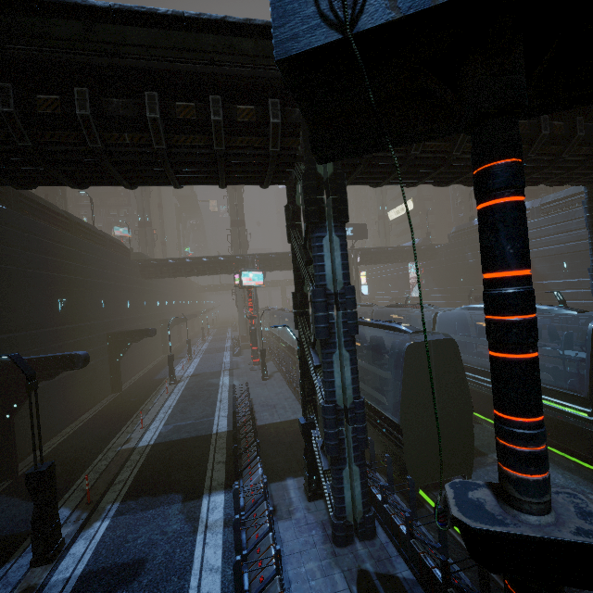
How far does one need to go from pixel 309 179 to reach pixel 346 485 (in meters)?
7.94

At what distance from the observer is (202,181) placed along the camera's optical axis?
8625 mm

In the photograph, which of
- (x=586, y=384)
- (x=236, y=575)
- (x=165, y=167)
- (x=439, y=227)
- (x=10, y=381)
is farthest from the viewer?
(x=439, y=227)

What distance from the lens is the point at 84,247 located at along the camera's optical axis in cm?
2142

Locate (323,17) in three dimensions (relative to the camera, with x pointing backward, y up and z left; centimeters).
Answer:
(-179, 169, -17)

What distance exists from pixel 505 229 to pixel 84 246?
2591 centimetres

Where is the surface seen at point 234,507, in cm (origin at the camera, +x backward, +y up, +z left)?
(-838, -595, 174)

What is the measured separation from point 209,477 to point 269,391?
389 inches

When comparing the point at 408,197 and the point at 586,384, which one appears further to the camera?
the point at 408,197

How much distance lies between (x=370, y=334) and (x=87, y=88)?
2425 centimetres

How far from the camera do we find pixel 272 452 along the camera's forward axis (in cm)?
1263

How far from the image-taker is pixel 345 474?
7.66 m

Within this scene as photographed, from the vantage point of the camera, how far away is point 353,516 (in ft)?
26.2

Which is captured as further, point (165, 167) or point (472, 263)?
point (472, 263)

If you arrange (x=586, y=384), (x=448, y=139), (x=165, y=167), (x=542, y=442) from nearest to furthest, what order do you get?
(x=542, y=442) → (x=165, y=167) → (x=448, y=139) → (x=586, y=384)

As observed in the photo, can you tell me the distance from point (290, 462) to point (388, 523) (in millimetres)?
4798

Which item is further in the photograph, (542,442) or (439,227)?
(439,227)

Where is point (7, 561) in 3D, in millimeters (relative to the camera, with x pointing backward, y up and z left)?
(-8094, -7246, 7879)

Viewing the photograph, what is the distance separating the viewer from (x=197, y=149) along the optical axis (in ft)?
23.6

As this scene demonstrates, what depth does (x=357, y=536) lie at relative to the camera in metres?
7.93

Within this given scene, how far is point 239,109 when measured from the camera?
6.89m

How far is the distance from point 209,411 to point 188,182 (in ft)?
46.0

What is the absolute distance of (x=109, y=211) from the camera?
69.6m
